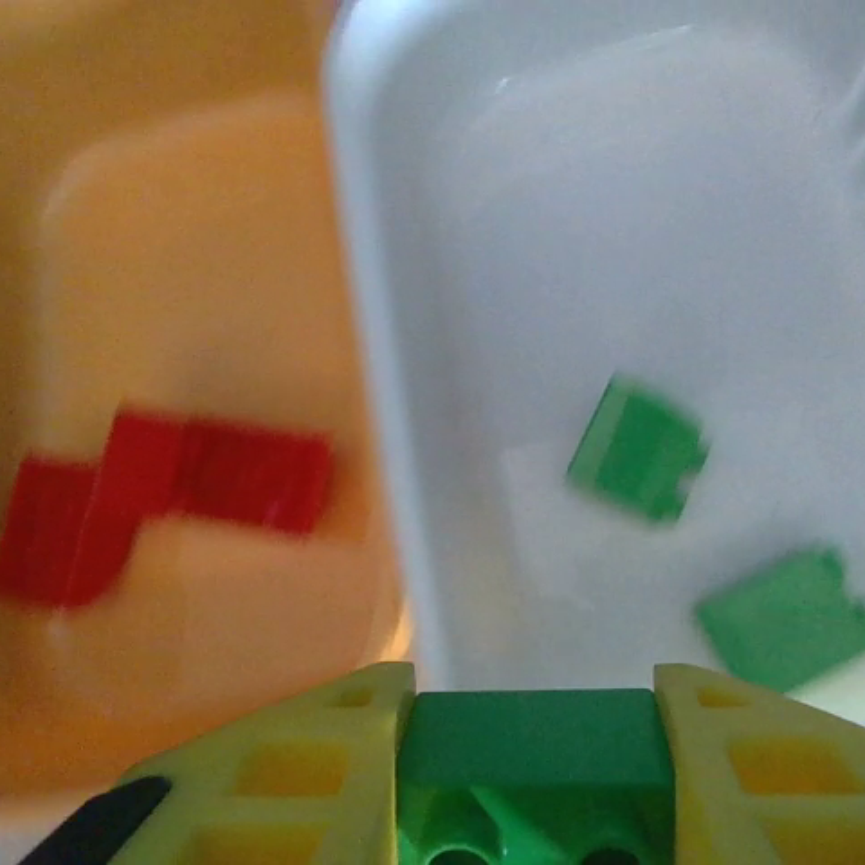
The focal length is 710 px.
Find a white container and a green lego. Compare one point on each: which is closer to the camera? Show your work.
White container: at (799, 215), depth ≈ 22.5 cm
Green lego: at (783, 626), depth ≈ 19.0 cm
Depths: 19.0 < 22.5
Closer to the camera: green lego
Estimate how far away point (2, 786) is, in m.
0.182
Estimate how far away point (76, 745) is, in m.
0.212
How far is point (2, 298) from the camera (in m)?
0.255
